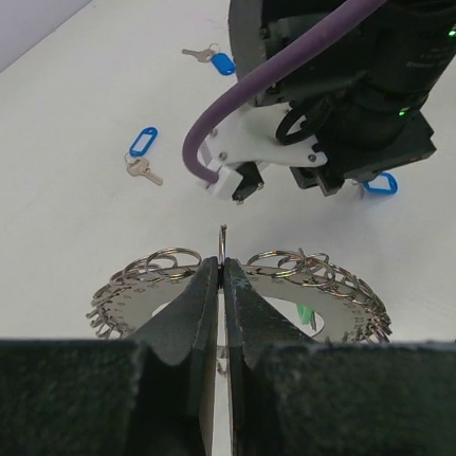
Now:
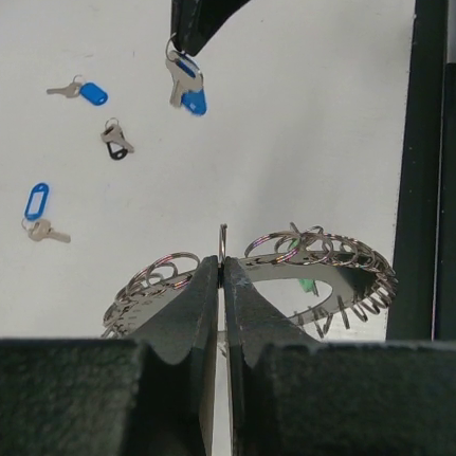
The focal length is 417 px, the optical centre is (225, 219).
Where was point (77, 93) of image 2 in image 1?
[209, 59]
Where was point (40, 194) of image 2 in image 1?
[148, 136]
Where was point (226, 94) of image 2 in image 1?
hidden
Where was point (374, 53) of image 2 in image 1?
out of view
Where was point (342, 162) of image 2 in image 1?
[446, 194]
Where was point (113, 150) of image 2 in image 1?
hidden
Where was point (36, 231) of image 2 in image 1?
[135, 166]
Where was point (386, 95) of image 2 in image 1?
out of view
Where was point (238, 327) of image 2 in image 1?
on the gripper
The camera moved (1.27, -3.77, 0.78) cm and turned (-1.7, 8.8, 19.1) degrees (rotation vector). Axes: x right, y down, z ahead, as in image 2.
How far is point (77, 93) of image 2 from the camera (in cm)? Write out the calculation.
In image 1: (209, 59)
Lens distortion: small
Without the rotation = (209, 59) rotated by (1.7, -8.8, -19.1) degrees = (88, 66)
Shift in y = 66 − 93 = -27 px
Pixels from centre = 66 − 219 = -153 px
Depth = (focal length × move down − pixels from centre × move ahead) / shift = (417 × (-3.77) − (-153) × 0.78) / (-27) = (-1572.09 − (-119.34)) / (-27) = -1452.75 / (-27) = 53.8 cm
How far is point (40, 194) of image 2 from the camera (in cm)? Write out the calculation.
In image 1: (148, 136)
Lens distortion: small
Without the rotation = (148, 136) rotated by (1.7, -8.8, -19.1) degrees = (53, 161)
Shift in y = 161 − 194 = -33 px
Pixels from centre = 161 − 219 = -58 px
Depth = (focal length × move down − pixels from centre × move ahead) / shift = (417 × (-3.77) − (-58) × 0.78) / (-33) = (-1572.09 − (-45.24)) / (-33) = -1526.85 / (-33) = 46.3 cm
